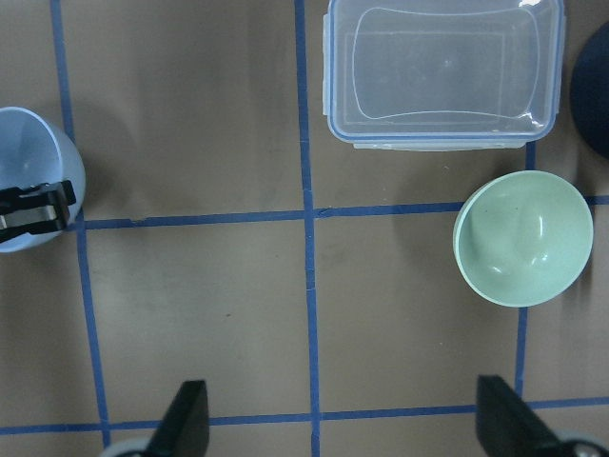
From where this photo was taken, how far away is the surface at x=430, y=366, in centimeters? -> 50.5 centimeters.
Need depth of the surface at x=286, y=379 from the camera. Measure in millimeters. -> 505 millimeters.
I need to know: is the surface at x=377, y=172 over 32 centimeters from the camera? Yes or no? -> Yes.
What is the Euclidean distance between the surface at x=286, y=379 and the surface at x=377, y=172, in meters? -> 0.254 meters.
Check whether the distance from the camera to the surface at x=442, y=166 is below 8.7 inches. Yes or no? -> No.
